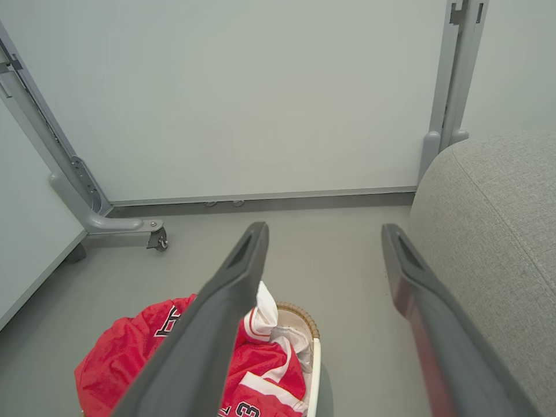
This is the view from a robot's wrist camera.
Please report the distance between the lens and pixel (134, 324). 46.9 centimetres
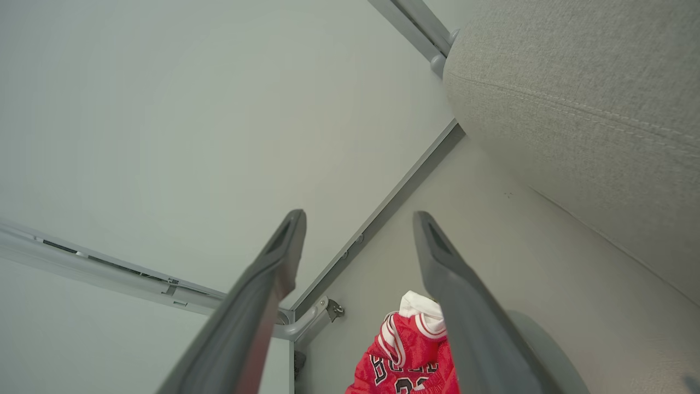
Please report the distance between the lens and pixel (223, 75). 61.1 centimetres
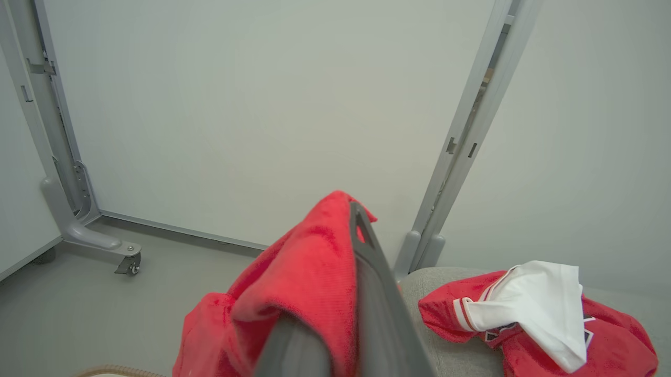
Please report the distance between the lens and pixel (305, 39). 52.6 centimetres
